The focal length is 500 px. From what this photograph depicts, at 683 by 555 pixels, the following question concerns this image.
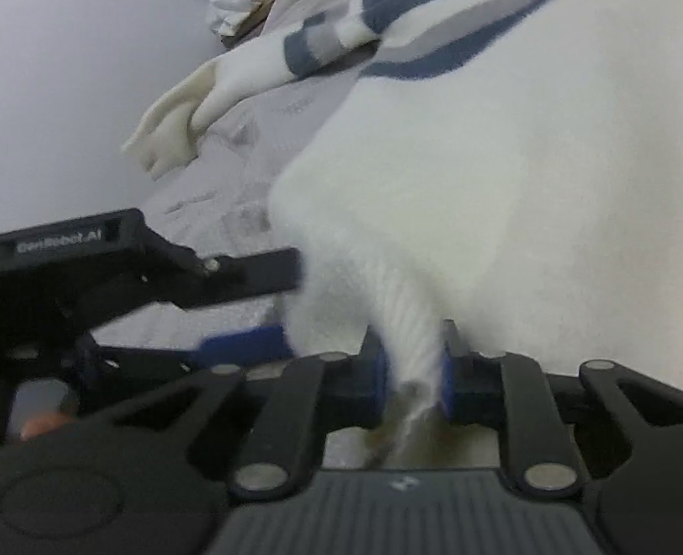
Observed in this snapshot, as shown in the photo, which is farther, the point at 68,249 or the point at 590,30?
the point at 590,30

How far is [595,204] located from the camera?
0.154 metres

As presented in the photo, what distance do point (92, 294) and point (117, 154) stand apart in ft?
3.272

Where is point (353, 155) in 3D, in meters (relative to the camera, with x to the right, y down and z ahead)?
(0.007, -0.074, 0.294)

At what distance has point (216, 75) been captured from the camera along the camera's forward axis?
621 mm

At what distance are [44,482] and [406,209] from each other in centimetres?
19.8

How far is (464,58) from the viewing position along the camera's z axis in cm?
28.7

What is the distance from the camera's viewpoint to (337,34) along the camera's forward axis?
1.451 ft

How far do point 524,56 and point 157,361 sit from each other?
246mm

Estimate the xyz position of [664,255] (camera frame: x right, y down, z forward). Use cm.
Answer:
(10.0, -0.4, 13.0)

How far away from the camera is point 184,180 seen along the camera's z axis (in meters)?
0.590

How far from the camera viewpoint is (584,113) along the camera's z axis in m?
0.175

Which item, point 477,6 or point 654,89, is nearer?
point 654,89

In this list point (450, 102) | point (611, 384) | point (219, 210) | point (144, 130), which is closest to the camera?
point (611, 384)

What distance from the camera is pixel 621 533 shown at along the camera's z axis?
0.144ft

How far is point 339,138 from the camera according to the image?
1.051ft

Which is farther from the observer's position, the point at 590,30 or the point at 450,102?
the point at 450,102

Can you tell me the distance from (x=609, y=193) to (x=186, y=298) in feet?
0.507

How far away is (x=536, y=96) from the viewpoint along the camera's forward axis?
20.6cm

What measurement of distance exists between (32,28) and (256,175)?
2.926 feet

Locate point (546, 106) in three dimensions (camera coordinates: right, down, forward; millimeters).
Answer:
(91, -76, 197)

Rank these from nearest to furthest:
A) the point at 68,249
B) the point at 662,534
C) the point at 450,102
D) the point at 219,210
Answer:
the point at 662,534
the point at 68,249
the point at 450,102
the point at 219,210

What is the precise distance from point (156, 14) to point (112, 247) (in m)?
1.182
